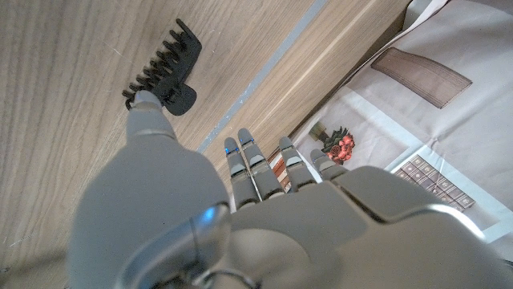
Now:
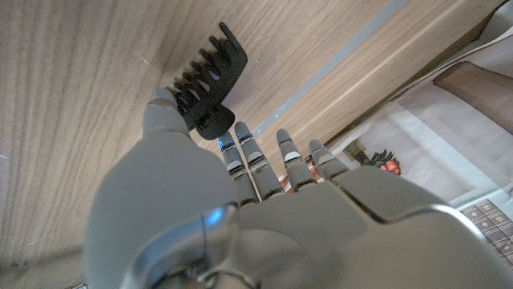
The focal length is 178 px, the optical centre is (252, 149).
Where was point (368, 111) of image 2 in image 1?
[325, 96]
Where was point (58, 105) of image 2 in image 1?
[44, 92]
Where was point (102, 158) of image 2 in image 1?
[83, 145]
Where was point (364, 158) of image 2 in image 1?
[325, 137]
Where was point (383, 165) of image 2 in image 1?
[341, 140]
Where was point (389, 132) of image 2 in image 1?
[342, 112]
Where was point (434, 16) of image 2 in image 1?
[356, 11]
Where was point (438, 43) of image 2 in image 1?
[368, 34]
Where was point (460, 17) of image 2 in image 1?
[379, 11]
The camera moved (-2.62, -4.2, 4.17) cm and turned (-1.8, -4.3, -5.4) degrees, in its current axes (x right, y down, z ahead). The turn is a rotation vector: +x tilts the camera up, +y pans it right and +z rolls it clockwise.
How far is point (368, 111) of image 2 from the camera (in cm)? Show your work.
Match in image 1: (325, 96)
Lens distortion: small
Corrected for the turn = (325, 96) rotated by (1.8, 4.3, 5.4) degrees = (347, 96)
Shift in x = 347 − 368 = -21 px
Pixels from centre = 347 − 252 = 95 px
Depth = (focal length × move right − pixels from centre × move ahead) ÷ shift = (178 × (-2.62) − 95 × 4.17) ÷ (-21) = (-466.36 − 396.15) ÷ (-21) = -862.51 ÷ (-21) = 41.1 cm
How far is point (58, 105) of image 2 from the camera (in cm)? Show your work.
Match in image 1: (44, 92)
Lens distortion: small
Corrected for the turn = (44, 92) rotated by (1.8, 4.3, 5.4) degrees = (77, 73)
Shift in y = 73 − 105 = -32 px
Pixels from centre = 73 − 149 = -76 px
Depth = (focal length × move down − pixels from centre × move ahead) ÷ shift = (178 × (-4.2) − (-76) × 4.17) ÷ (-32) = (-747.6 − (-316.92)) ÷ (-32) = -430.68 ÷ (-32) = 13.5 cm
